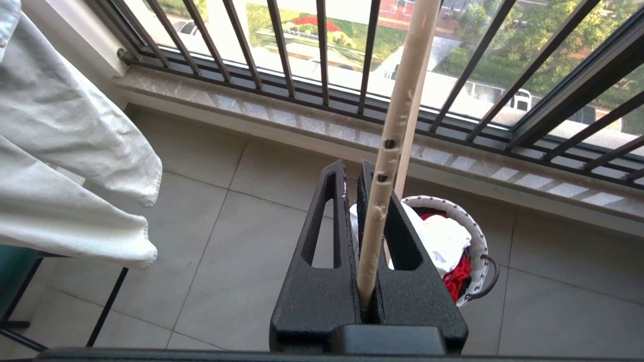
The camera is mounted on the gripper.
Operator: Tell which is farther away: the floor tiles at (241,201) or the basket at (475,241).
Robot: The floor tiles
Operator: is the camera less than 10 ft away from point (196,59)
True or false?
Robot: True
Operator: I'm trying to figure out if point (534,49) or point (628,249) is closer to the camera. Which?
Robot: Point (534,49)
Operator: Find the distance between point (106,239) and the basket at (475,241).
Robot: 3.3 ft
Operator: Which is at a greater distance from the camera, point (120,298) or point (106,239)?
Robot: Point (120,298)
